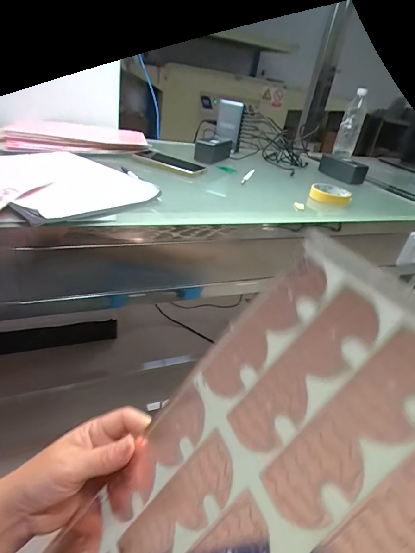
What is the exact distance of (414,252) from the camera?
2.620 feet

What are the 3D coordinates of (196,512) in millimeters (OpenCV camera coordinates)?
(-22, 469, 694)

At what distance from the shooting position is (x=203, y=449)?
2.449ft

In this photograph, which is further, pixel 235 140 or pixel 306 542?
pixel 235 140

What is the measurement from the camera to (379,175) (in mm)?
1287

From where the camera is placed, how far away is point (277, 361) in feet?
2.377

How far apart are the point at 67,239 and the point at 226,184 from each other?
630 millimetres

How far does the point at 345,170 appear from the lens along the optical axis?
90.0 cm

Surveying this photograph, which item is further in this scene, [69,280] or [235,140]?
[235,140]

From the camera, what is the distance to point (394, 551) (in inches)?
18.77

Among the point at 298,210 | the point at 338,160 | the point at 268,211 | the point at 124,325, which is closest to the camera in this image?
the point at 298,210

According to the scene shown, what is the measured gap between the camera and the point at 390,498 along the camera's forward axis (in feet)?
1.635

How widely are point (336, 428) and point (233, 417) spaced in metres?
0.217

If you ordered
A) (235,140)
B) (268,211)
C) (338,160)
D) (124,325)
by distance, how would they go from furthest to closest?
1. (124,325)
2. (268,211)
3. (235,140)
4. (338,160)

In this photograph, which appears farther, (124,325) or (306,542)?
(124,325)

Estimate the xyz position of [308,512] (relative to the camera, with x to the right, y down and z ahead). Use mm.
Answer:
(162, 380, 562)

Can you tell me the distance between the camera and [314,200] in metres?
0.764

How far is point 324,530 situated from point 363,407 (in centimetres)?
19.5

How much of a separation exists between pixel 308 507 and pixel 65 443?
45.5cm

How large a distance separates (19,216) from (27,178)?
0.346 metres

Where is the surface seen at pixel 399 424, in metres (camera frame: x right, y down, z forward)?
(0.294, 0.227, 0.535)

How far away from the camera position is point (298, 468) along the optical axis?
601mm

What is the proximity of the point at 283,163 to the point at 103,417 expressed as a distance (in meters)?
0.932
